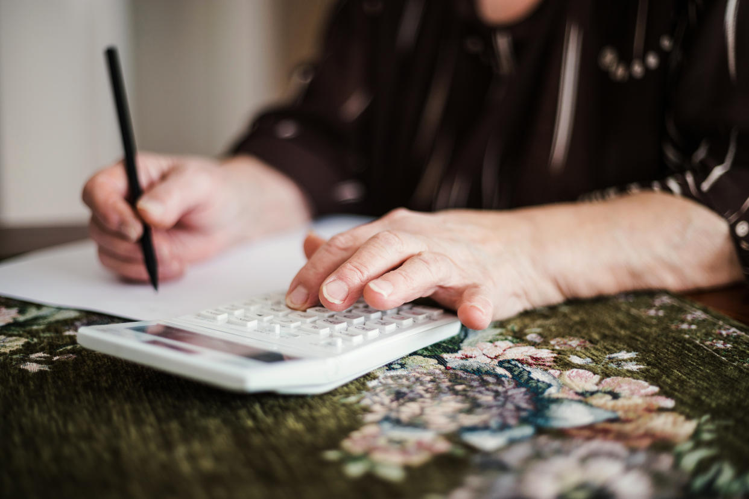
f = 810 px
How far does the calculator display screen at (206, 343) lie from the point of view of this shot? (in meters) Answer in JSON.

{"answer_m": 0.387}

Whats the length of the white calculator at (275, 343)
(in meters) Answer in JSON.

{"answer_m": 0.183}

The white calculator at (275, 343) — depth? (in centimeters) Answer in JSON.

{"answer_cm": 39.6}

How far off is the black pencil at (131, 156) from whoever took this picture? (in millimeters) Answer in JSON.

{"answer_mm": 564}

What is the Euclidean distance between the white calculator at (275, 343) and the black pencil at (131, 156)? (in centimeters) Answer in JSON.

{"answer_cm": 23.4}

